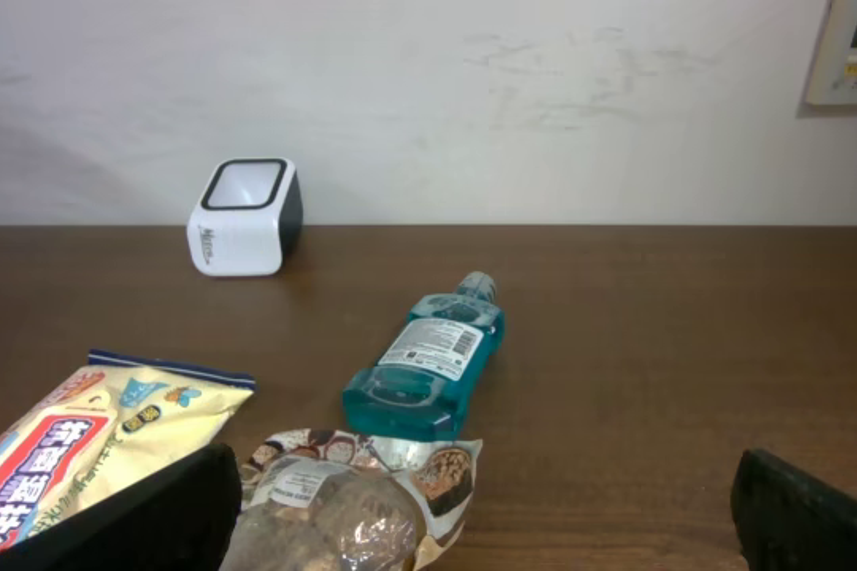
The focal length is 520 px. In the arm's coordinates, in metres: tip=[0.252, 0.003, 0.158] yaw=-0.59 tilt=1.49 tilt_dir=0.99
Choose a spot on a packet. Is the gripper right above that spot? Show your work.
Packet: pixel (137, 411)
Going straight down, the gripper lands: below the picture
Offset right in the picture ≈ -0.207 m
Offset up in the picture ≈ 0.156 m
Picture right, in the arm's axes = (cos(yaw), sin(yaw)) = (cos(-0.59), sin(-0.59)) = (0.831, -0.556)
Picture up, in the arm's axes = (-sin(yaw), cos(yaw)) = (0.556, 0.831)
Move = offset right · picture right + offset up · picture up = -0.207 · (0.831, -0.556) + 0.156 · (0.556, 0.831) = (-0.085, 0.245) m
Goal = tip + move = (0.252, 0.003) + (-0.085, 0.245) = (0.167, 0.248) m
Distance to move = √((-0.085)² + 0.245²) = 0.259 m
Lined up (within 0.02 m)? 0.259 ≥ 0.02, so no
